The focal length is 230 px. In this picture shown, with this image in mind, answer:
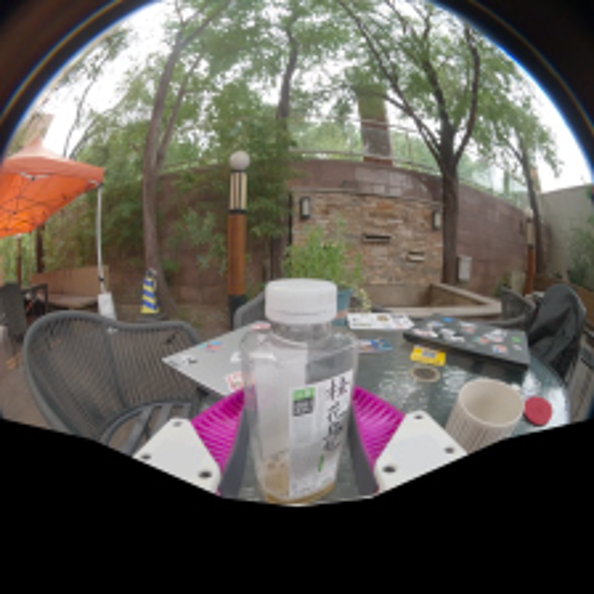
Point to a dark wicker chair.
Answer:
(94, 372)

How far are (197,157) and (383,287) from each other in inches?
129.51

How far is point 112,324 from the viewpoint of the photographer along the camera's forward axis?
597 millimetres

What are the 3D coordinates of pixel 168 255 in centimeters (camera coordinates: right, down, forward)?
(-186.8, -57.2, 292.1)

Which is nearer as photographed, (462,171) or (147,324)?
(147,324)

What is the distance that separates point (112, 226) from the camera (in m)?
2.46

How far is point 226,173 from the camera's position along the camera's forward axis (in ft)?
8.38

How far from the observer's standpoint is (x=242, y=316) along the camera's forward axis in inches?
33.75

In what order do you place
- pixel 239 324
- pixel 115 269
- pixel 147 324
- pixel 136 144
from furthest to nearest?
pixel 115 269 > pixel 136 144 > pixel 239 324 > pixel 147 324

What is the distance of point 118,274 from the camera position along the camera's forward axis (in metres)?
2.92

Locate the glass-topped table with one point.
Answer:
[399, 346]

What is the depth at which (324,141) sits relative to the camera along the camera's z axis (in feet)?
10.05

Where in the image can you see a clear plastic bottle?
[298,388]

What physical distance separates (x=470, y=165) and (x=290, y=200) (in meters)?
3.70

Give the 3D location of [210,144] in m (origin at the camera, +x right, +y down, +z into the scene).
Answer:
(-1.179, -2.033, 2.455)

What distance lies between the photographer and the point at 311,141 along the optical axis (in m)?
3.06

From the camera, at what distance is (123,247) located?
283.4 centimetres

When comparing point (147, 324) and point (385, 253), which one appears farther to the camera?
point (385, 253)

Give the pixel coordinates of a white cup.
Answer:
(486,412)

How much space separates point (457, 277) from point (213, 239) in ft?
12.84

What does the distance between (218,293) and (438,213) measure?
12.388 ft
